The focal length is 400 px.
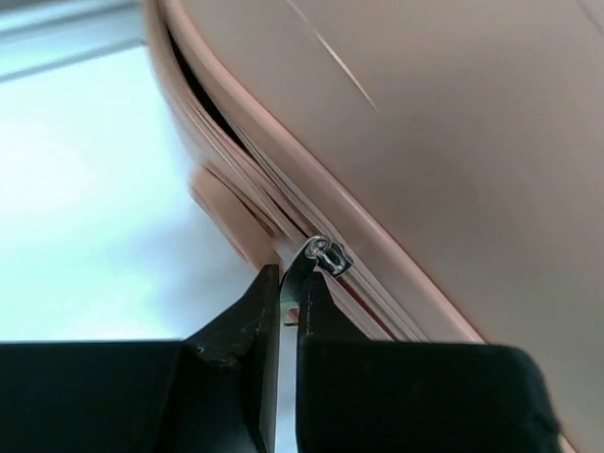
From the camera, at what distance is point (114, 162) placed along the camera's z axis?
0.24 meters

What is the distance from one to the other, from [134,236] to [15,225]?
0.06 m

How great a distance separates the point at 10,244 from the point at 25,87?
0.10 m

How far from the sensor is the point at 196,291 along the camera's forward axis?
23.7cm

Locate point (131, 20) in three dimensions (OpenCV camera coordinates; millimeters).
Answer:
(-111, -134, 261)

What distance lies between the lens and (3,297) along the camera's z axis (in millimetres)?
215

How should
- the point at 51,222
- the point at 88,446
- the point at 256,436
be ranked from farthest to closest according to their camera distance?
the point at 51,222
the point at 256,436
the point at 88,446

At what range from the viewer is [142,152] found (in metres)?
0.25

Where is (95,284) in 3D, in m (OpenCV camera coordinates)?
(-0.118, 0.033, 0.226)

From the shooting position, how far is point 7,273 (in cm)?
21.7

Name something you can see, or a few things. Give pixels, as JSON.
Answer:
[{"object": "luggage", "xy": [473, 108]}]

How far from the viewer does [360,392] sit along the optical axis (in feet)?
0.10

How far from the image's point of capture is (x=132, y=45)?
0.26m

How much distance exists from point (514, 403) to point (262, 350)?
5.2 centimetres

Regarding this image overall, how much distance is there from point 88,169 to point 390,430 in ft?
0.83

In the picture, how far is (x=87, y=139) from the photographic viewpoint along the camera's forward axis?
0.24m

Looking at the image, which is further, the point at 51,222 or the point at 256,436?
the point at 51,222

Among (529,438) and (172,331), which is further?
(172,331)
